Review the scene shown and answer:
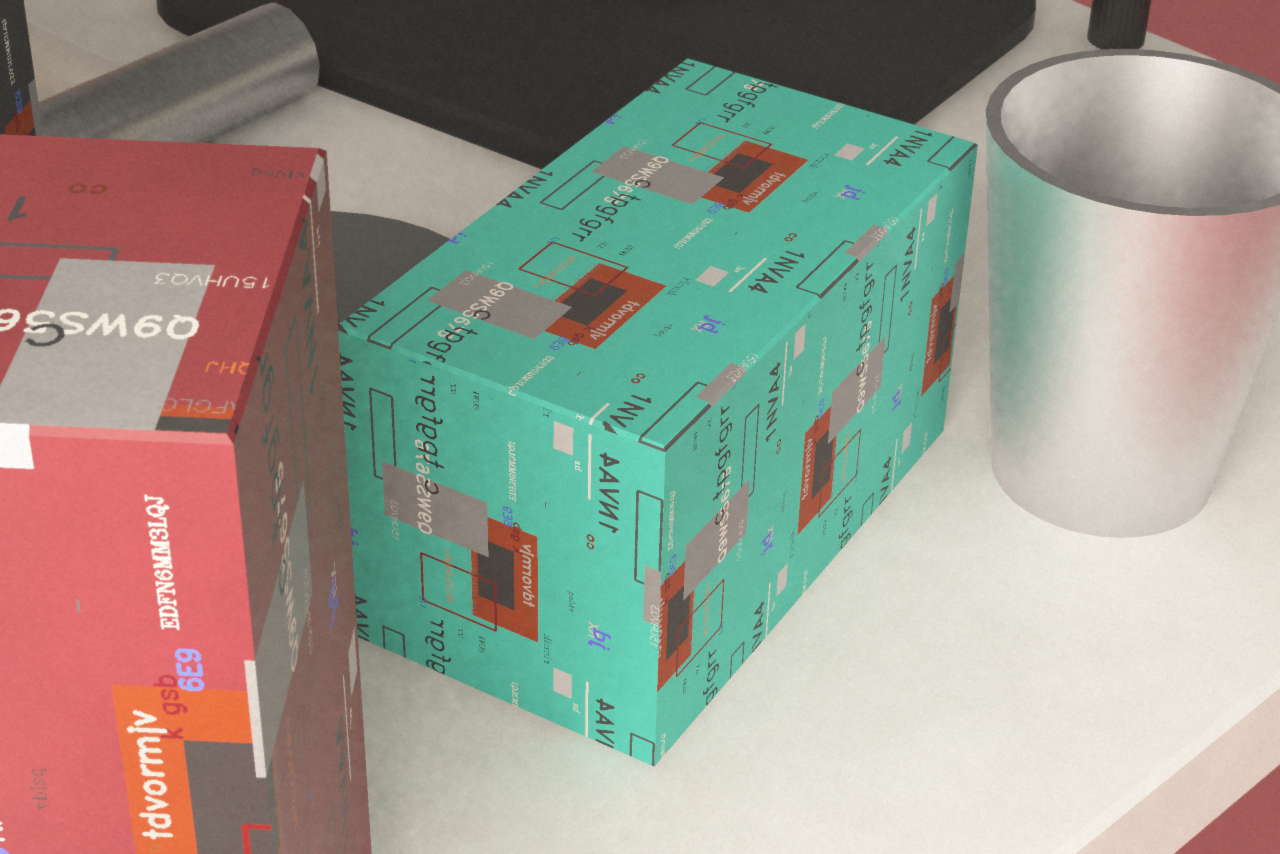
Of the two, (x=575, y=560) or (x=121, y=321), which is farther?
(x=575, y=560)

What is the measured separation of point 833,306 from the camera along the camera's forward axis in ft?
1.442

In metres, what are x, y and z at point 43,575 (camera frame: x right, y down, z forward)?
(-0.064, 0.016, 0.251)

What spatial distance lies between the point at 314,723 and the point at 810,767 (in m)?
0.158

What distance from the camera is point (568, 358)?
0.414 m

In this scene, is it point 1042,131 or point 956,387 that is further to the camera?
point 956,387

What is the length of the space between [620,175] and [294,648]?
0.203m

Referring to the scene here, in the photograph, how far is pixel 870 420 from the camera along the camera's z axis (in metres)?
0.479

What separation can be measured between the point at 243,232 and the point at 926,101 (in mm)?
393

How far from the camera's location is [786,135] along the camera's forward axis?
1.580 feet

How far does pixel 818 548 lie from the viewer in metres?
0.476

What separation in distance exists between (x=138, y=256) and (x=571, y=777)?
0.630 ft

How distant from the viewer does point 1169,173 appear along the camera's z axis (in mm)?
501

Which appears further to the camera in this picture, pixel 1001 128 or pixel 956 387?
pixel 956 387

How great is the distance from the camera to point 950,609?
0.475m

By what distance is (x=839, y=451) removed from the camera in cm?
46.8

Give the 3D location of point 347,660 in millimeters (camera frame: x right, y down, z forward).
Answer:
(-41, 32, 326)
